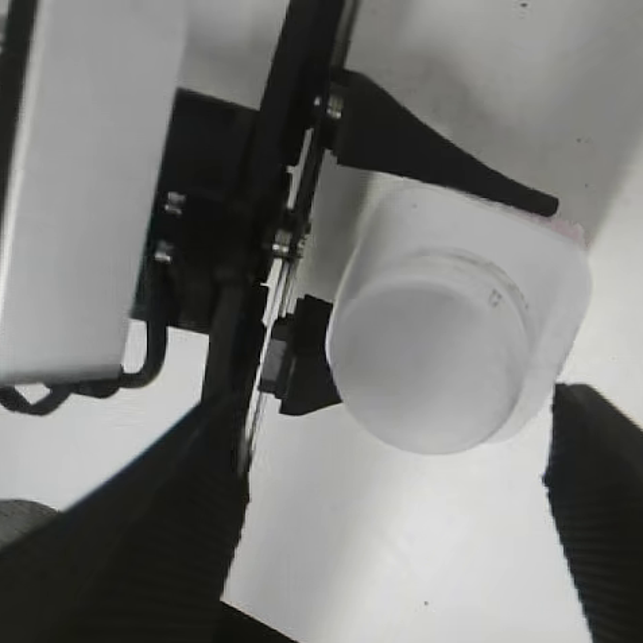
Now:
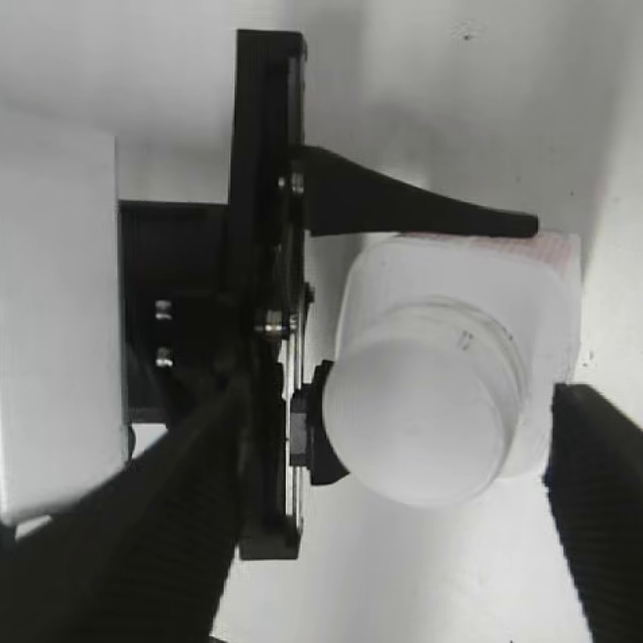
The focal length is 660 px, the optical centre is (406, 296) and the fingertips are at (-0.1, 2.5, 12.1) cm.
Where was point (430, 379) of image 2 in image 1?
[456, 330]
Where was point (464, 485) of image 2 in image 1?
[454, 441]
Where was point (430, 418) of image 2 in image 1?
[441, 368]
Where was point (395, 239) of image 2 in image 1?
[425, 186]
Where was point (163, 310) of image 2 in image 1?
[174, 203]
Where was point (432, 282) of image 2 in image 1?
[460, 236]
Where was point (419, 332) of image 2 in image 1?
[453, 281]
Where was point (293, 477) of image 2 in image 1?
[257, 402]
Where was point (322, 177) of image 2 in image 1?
[362, 106]
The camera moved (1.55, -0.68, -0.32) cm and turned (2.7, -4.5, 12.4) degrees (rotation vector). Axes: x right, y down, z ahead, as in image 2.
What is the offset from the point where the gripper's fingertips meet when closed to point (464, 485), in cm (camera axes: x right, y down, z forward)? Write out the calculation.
Match in image 1: (454, 441)
Lens distortion: small
Corrected for the turn = (454, 441) rotated by (-2.7, 4.5, -12.4) degrees = (541, 456)
Shift in x = 541 - 464 = 77 px
Pixels from centre = 541 - 406 = 135 px
Depth = (focal length × move right - pixels from centre × move ahead) / shift = (660 × 1.55 - 135 × (-0.32)) / 77 = (1023 - (-43.2)) / 77 = 1066.2 / 77 = 13.8 cm
Right of the camera = (x - centre x) × depth / focal length = (464 - 406) × 13.8 / 660 = 1.2 cm
Down from the camera = (y - centre y) × depth / focal length = (485 - 296) × 13.8 / 660 = 4.0 cm
From the fingertips = (right, down, depth) - fingertips = (1.2, 4.0, 13.8) - (-0.1, 2.5, 12.1) = (1.3, 1.5, 1.7) cm
If I closed now, would that point be between the fingertips? no
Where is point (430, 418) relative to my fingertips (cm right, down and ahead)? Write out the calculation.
Match in image 1: (441, 368)
Lens distortion: small
Corrected for the turn = (441, 368) rotated by (-2.7, 4.5, -12.4) degrees = (512, 385)
Shift in x = 512 - 430 = 82 px
Pixels from centre = 512 - 406 = 106 px
Depth = (focal length × move right - pixels from centre × move ahead) / shift = (660 × 1.55 - 106 × (-0.32)) / 82 = (1023 - (-33.92)) / 82 = 1056.92 / 82 = 12.9 cm
Right of the camera = (x - centre x) × depth / focal length = (430 - 406) × 12.9 / 660 = 0.5 cm
Down from the camera = (y - centre y) × depth / focal length = (418 - 296) × 12.9 / 660 = 2.4 cm
From the fingertips = (right, down, depth) - fingertips = (0.5, 2.4, 12.9) - (-0.1, 2.5, 12.1) = (0.6, -0.1, 0.8) cm
If I closed now, would that point be between the fingertips? maybe
